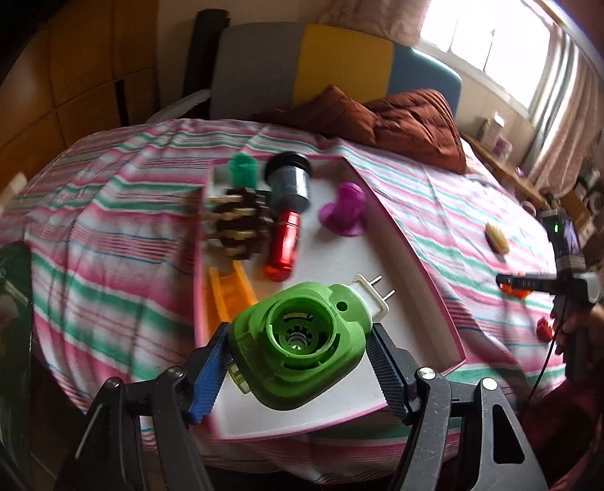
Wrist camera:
point (x=235, y=408) compared to point (x=234, y=342), nearer: Point (x=234, y=342).
closest to lens, point (x=194, y=215) or point (x=390, y=186): Point (x=194, y=215).
point (x=192, y=151) z-depth: 33.9 cm.
point (x=304, y=113) distance from lens: 39.7 cm.
measured distance point (x=194, y=215) to point (x=390, y=186): 29.6 cm.
range point (x=399, y=248) to point (x=304, y=113): 35.0 cm.
